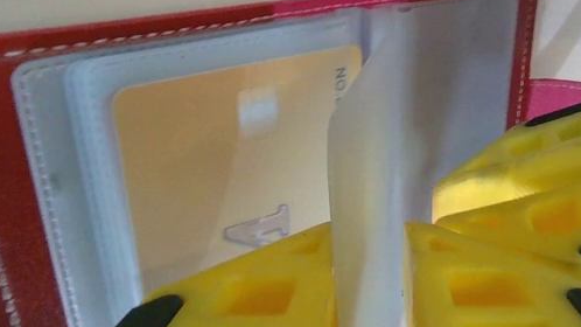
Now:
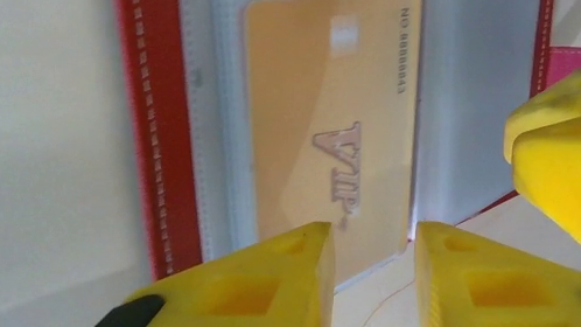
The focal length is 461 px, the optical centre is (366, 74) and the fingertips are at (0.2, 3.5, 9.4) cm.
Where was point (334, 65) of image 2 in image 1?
[246, 147]
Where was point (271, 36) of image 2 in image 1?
[153, 126]
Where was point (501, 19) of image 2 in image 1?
[468, 60]
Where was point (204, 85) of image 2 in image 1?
[64, 194]
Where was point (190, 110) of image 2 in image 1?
[46, 225]
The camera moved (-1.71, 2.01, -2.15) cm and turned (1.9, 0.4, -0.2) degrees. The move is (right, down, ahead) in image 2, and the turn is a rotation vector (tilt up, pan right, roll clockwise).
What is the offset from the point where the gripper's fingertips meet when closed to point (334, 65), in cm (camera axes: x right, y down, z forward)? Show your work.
In image 1: (246, 147)
Lens distortion: small
Without the rotation = (246, 147) rotated by (-1.9, -0.4, 0.2) degrees = (242, 162)
Disparity in y = 162 − 65 = 97 px
Pixels from centre = 162 − 74 = 88 px
Depth = (focal length × move down − pixels from centre × move ahead) / disparity = (461 × 2.01 − 88 × (-2.15)) / 97 = (926.61 − (-189.2)) / 97 = 1115.81 / 97 = 11.5 cm
Right of the camera = (x − centre x) × depth / focal length = (334 − 366) × 11.5 / 461 = -0.8 cm
Down from the camera = (y − centre y) × depth / focal length = (65 − 74) × 11.5 / 461 = -0.2 cm
From the fingertips = (right, down, depth) − fingertips = (-0.8, -0.2, 11.5) − (0.2, 3.5, 9.4) = (-1.0, -3.7, 2.1) cm
Between the fingers? no
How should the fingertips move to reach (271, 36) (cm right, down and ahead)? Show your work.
In image 1: (153, 126)
Lens distortion: small
Without the rotation = (153, 126) rotated by (-1.9, -0.4, 0.2) degrees = (148, 141)
Disparity in x = 148 − 271 = -123 px
Pixels from centre = 148 − 366 = -218 px
Depth = (focal length × move right − pixels from centre × move ahead) / disparity = (461 × (-1.71) − (-218) × (-2.15)) / (-123) = (-788.31 − 468.7) / (-123) = -1257.01 / (-123) = 10.2 cm
Right of the camera = (x − centre x) × depth / focal length = (271 − 366) × 10.2 / 461 = -2.1 cm
Down from the camera = (y − centre y) × depth / focal length = (36 − 74) × 10.2 / 461 = -0.8 cm
From the fingertips = (right, down, depth) − fingertips = (-2.1, -0.8, 10.2) − (0.2, 3.5, 9.4) = (-2.3, -4.3, 0.8) cm
Between the fingers? no
